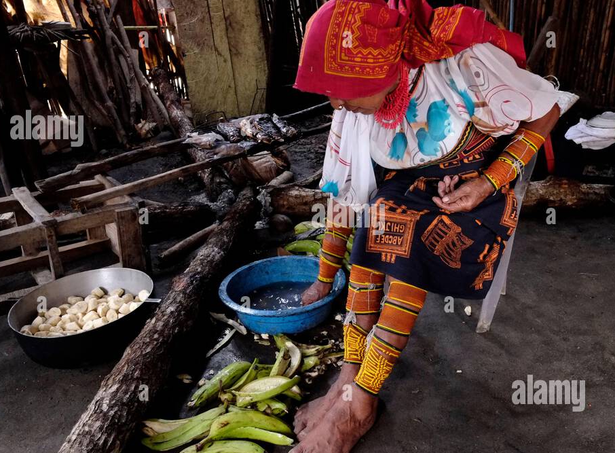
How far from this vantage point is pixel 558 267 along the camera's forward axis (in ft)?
11.1

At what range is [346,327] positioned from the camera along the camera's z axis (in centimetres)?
227

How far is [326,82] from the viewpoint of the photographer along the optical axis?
171cm

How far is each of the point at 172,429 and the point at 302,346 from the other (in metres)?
0.80

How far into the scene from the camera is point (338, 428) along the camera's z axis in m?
2.08

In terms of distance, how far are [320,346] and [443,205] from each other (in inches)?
46.2

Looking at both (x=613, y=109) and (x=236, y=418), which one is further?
(x=613, y=109)

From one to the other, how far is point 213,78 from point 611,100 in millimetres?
4955

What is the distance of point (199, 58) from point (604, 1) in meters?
4.87

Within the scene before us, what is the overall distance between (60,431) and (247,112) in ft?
19.1

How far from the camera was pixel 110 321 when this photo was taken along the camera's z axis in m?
2.71

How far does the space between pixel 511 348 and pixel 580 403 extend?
47 cm

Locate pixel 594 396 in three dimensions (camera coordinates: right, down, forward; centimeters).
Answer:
(135, 80, 225)

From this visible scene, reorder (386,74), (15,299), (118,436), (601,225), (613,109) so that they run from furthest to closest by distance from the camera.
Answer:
(613,109) → (601,225) → (15,299) → (118,436) → (386,74)

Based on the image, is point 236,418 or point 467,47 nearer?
point 467,47

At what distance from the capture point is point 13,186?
4.31 meters

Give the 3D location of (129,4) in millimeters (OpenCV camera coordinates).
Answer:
(-2912, -3666, 8837)

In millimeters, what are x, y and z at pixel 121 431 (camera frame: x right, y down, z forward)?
(-756, 843, 2110)

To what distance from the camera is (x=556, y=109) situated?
1997 mm

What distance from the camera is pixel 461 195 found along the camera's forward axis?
1.93m

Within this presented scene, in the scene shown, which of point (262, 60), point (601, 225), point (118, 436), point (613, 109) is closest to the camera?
point (118, 436)

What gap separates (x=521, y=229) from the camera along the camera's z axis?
399 cm
